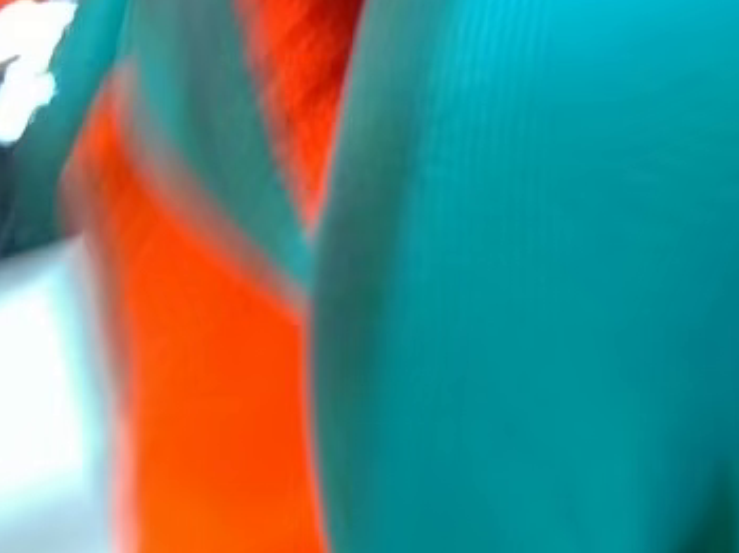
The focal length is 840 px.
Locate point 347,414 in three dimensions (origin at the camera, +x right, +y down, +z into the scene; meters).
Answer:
(-0.002, 0.011, 0.065)

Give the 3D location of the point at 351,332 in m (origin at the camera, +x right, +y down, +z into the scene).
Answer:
(-0.001, 0.004, 0.064)

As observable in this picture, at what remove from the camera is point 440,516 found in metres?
0.061

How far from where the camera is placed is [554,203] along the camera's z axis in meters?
0.059

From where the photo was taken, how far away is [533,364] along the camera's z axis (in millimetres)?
60

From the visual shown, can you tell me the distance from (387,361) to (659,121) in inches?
1.05

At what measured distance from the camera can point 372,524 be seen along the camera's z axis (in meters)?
0.063

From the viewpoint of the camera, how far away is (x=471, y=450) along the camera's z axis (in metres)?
0.060

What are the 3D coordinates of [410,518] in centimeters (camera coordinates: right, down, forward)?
(0.3, 1.8, 6.1)

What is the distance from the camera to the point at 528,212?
5.9cm

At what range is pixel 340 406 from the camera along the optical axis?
0.213ft

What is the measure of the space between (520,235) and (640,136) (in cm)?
1.2

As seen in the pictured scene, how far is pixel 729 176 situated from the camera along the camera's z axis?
0.060 m

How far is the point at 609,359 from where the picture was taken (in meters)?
0.061

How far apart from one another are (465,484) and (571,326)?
1.4 centimetres
